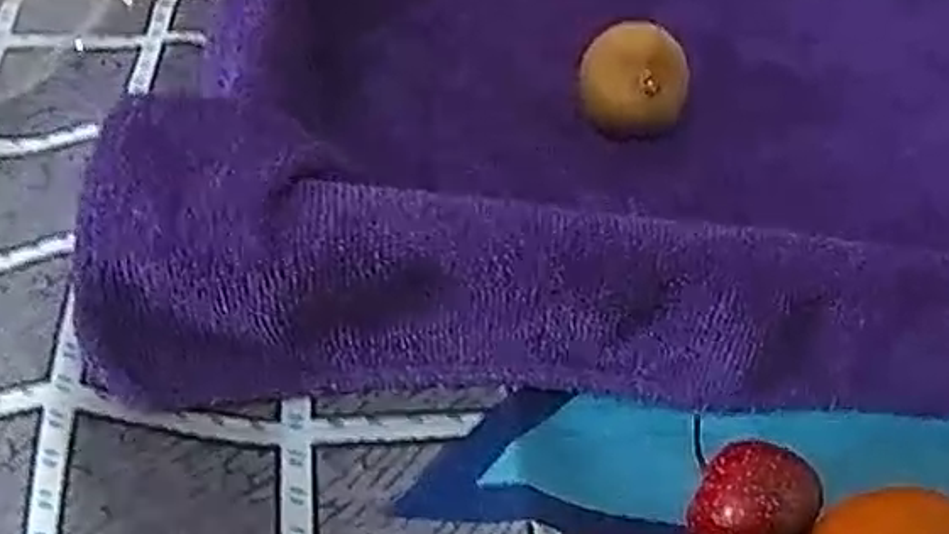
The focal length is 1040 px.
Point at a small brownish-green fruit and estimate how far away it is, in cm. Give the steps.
Position in the image: (630, 75)
Edges: (579, 77), (687, 77)
Apparent size = 687 − 579 = 108 px
Real size ≈ 2.5 cm
Depth = focal length × real size ÷ apparent size = 1040 × 2.5 ÷ 108 = 24.1 cm
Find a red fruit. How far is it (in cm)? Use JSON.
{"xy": [753, 511], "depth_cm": 16.6}
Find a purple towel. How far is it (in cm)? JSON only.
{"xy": [902, 198], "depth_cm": 25.3}
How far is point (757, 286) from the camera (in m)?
0.179
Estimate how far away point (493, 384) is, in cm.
19.2
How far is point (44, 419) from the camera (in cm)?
16.4
